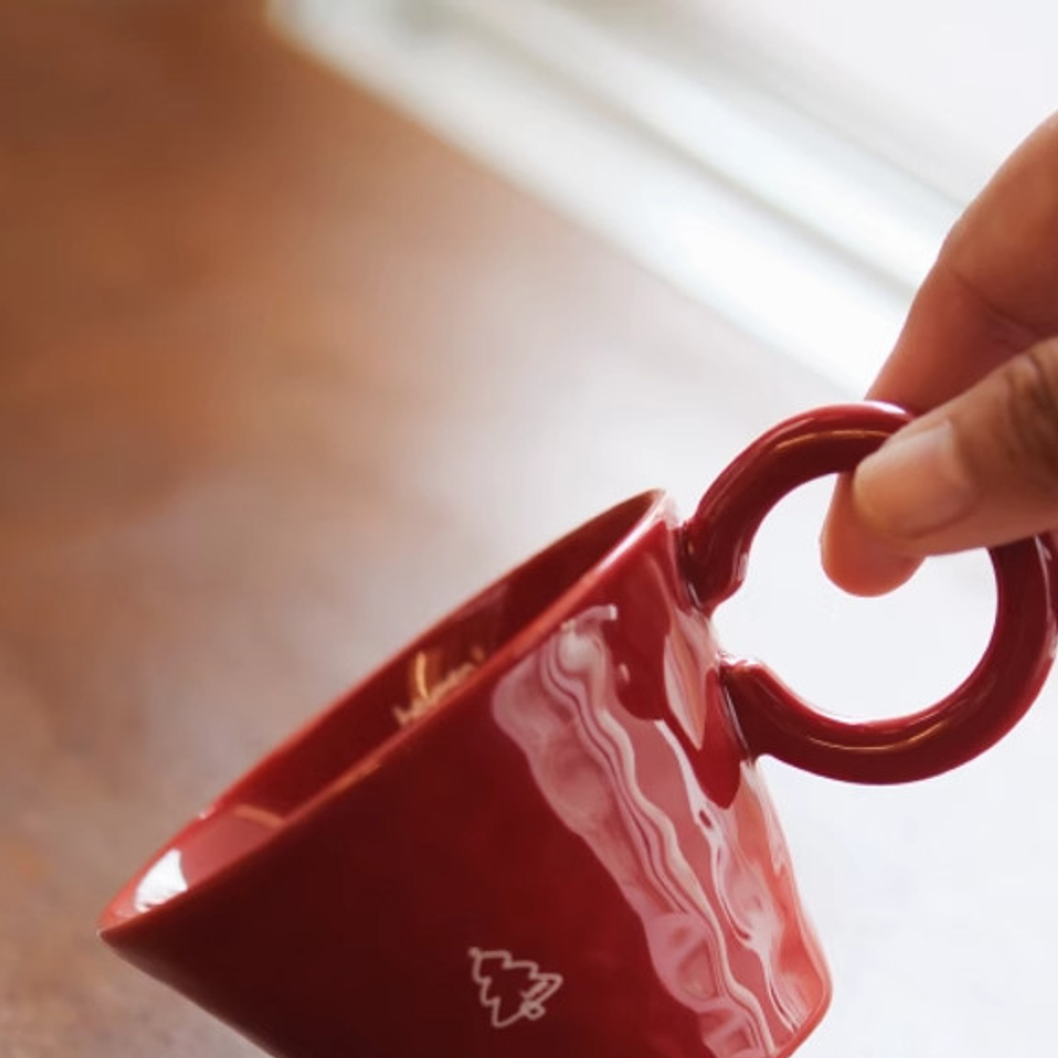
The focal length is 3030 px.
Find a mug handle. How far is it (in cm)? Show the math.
Position in the image: (818, 727)
Opposite edges: (729, 468), (984, 750)
Size in pixels = √((984 - 729)² + (750 - 468)²) = 380 px
True size ≈ 5.4 cm
Distance = focal length × true size / size in pixels = 3030 × 5.4 / 380 = 43.1 cm
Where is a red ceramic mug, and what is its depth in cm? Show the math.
Position in the image: (553, 849)
Opposite edges: (280, 1057), (1042, 546)
Size in pixels = √((1042 - 280)² + (1057 - 546)²) = 917 px
True size ≈ 12.7 cm
Distance = focal length × true size / size in pixels = 3030 × 12.7 / 917 = 42.0 cm
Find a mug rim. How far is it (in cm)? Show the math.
Position in the image: (409, 733)
Opposite edges: (98, 933), (664, 494)
Size in pixels = √((664 - 98)² + (933 - 494)²) = 716 px
True size ≈ 9.6 cm
Distance = focal length × true size / size in pixels = 3030 × 9.6 / 716 = 40.6 cm
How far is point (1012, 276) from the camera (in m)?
0.490
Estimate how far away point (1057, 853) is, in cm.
52.3
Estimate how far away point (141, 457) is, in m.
0.636
